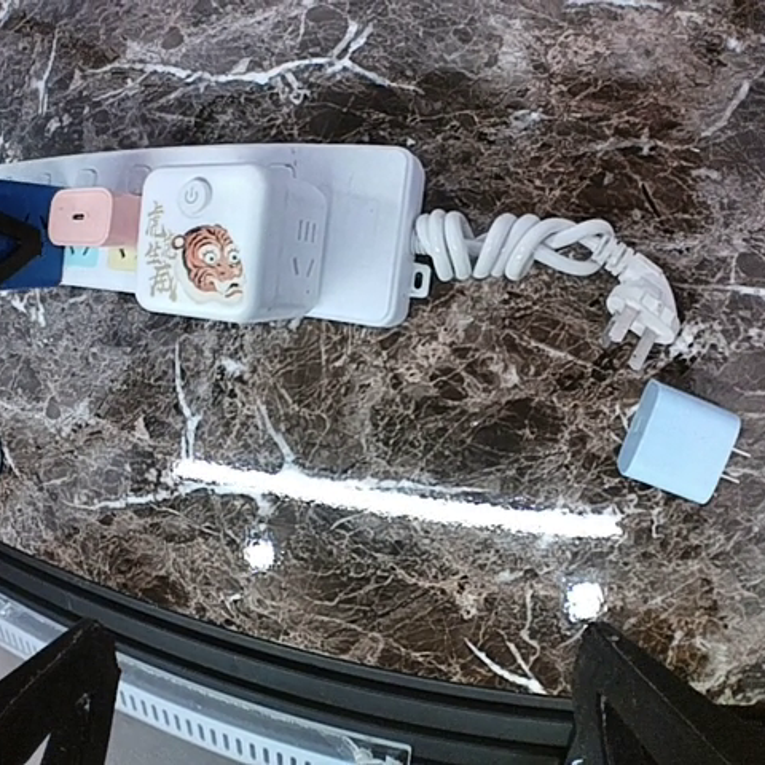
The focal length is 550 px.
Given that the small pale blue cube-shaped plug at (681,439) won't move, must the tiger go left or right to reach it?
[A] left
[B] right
B
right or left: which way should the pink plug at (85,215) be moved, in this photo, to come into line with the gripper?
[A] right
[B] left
A
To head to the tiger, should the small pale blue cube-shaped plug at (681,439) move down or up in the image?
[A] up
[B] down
A
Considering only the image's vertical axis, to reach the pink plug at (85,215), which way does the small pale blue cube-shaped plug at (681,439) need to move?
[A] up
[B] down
A
